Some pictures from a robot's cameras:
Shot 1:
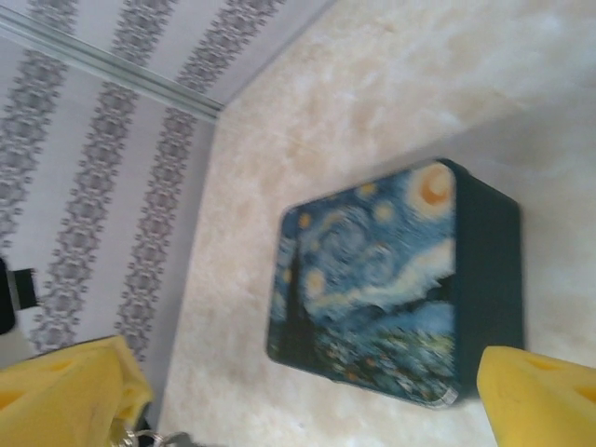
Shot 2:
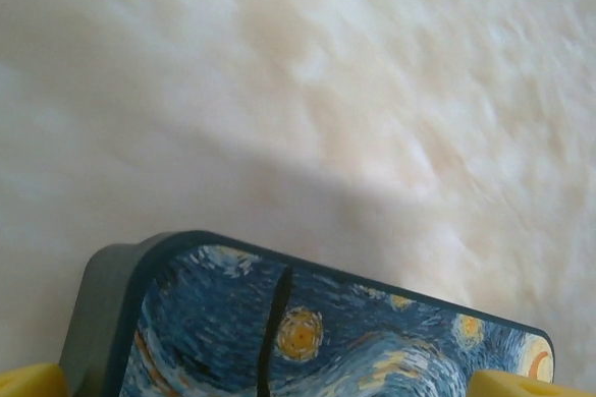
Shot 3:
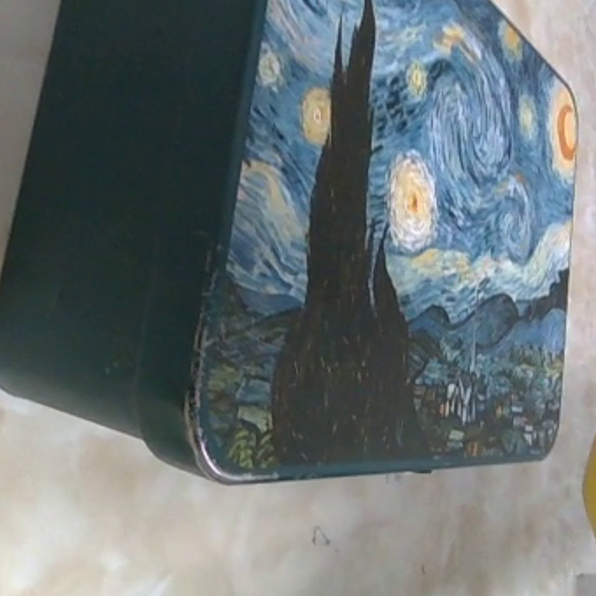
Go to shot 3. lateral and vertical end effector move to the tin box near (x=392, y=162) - 0.033 m to the right, 0.012 m up.
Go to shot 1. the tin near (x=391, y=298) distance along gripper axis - 0.099 m.
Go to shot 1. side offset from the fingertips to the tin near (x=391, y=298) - 0.052 m to the right.
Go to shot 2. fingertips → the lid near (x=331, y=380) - 0.016 m.
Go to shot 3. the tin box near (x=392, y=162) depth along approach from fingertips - 0.074 m.
